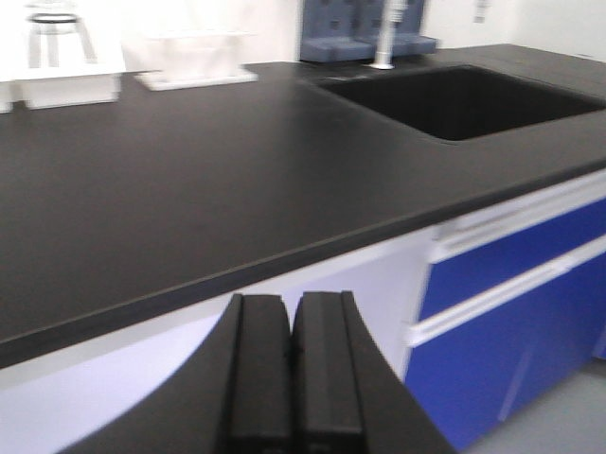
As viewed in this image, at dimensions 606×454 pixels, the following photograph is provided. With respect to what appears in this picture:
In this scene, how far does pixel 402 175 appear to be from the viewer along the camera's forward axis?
603 mm

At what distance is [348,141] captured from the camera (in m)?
0.701

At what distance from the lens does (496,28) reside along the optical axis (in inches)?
58.54

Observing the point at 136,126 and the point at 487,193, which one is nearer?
the point at 487,193

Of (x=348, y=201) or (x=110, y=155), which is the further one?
(x=110, y=155)

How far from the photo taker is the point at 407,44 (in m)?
1.208

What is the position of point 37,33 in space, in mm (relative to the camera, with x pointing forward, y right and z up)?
(768, -417, 287)

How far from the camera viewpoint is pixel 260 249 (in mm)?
439

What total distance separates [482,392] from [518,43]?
1.150 m

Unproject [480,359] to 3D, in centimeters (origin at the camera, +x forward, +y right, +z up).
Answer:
(83.4, 33.5, -27.1)

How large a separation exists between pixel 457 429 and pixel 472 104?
78.3 cm

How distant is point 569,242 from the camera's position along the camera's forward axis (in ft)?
2.713

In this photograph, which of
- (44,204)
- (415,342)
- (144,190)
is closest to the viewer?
(44,204)

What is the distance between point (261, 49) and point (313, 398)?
1.134m

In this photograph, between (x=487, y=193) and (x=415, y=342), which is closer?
(x=487, y=193)

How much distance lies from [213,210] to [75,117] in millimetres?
385

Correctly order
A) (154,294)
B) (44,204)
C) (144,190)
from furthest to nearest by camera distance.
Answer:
(144,190) > (44,204) > (154,294)

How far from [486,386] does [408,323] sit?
0.368 meters

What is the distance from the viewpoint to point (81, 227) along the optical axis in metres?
0.457

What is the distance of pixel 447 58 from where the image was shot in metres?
1.280

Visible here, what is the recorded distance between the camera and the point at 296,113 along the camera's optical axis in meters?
0.809

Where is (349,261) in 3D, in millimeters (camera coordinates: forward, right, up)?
(501, 62, -58)

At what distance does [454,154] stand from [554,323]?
0.525 meters
